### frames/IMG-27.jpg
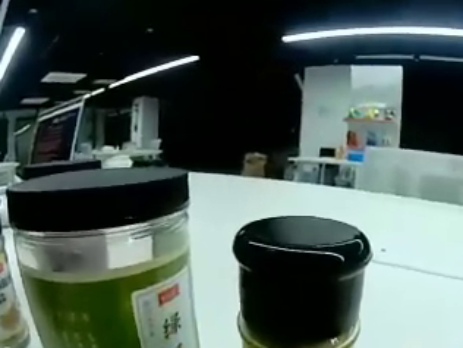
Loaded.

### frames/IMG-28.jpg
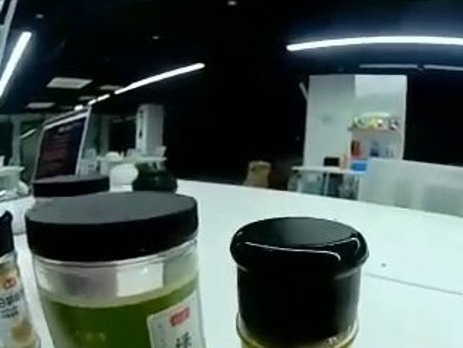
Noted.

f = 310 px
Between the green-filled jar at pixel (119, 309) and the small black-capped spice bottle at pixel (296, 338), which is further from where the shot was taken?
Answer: green-filled jar
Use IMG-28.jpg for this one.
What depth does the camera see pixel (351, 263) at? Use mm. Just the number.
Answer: 76
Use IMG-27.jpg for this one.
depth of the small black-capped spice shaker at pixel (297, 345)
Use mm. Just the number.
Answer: 71
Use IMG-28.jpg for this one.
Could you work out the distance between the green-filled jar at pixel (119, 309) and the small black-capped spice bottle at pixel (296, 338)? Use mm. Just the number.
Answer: 66
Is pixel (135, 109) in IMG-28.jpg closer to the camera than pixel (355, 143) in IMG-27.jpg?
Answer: no
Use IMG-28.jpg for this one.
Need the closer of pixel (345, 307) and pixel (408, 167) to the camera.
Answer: pixel (345, 307)
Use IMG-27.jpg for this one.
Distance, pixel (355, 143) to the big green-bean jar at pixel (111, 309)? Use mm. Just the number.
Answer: 4084
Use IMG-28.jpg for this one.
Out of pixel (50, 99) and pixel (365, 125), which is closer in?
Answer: pixel (365, 125)
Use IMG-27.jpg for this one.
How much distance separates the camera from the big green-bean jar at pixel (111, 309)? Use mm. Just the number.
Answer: 95
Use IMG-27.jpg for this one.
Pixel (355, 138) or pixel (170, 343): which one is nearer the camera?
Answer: pixel (170, 343)
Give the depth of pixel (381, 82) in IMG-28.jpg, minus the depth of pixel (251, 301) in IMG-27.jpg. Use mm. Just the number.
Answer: 3628
